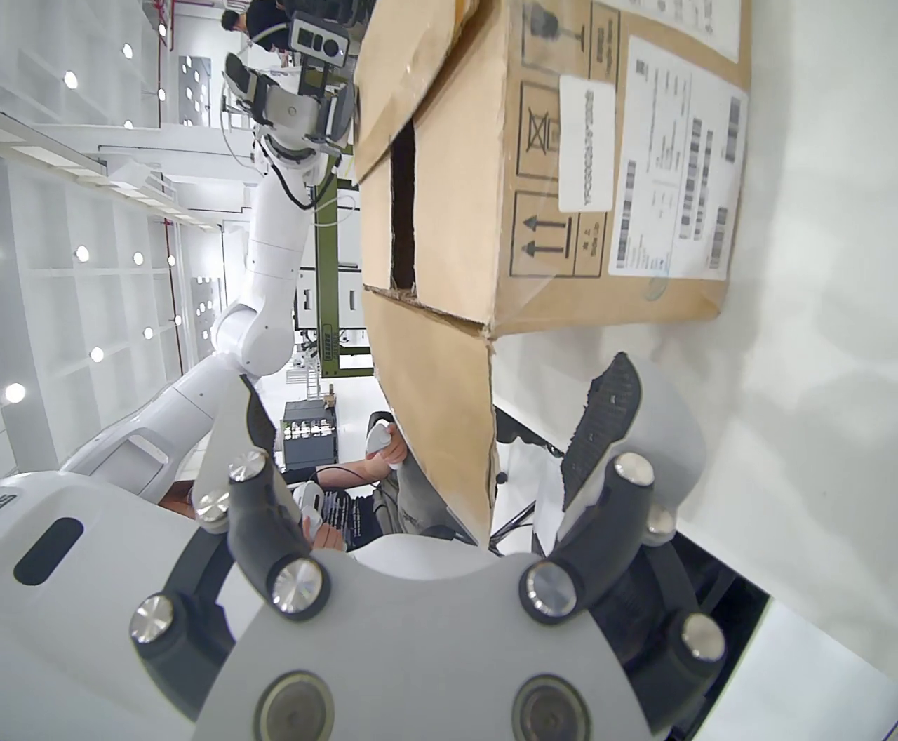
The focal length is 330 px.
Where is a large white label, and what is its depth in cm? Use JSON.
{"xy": [684, 119], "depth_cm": 14.4}
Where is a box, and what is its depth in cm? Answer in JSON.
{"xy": [550, 158], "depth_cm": 12.6}
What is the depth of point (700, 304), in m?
0.177
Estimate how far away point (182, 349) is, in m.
6.413
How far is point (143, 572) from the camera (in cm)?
26.0
